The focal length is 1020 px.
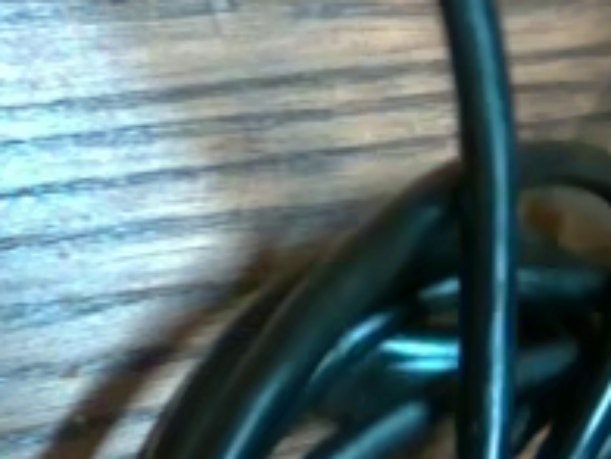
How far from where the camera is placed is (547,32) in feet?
0.422

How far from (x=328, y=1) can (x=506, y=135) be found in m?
0.025

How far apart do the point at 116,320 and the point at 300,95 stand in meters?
0.032

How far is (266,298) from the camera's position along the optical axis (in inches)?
4.22

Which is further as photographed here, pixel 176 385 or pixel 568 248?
pixel 568 248

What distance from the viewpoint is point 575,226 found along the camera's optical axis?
12.6cm

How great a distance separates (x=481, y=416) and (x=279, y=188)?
0.103 feet

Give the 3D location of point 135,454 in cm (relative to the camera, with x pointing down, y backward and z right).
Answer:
(2.2, -9.8, -1.7)

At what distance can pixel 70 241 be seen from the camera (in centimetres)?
9.8

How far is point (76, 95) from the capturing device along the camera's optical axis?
10.0cm

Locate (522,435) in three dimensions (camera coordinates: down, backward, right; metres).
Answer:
(0.023, -0.113, 0.023)

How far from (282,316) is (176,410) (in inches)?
0.56

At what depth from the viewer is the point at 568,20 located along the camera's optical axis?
0.130 meters

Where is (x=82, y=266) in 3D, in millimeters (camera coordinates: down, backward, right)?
(4, -98, -22)

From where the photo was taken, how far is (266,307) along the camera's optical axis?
107 mm

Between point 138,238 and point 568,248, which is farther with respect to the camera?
point 568,248

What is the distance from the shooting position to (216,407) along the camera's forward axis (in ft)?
0.319

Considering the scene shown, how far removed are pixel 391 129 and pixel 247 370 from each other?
0.111 ft

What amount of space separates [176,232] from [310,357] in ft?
0.061

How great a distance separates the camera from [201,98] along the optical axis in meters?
0.107
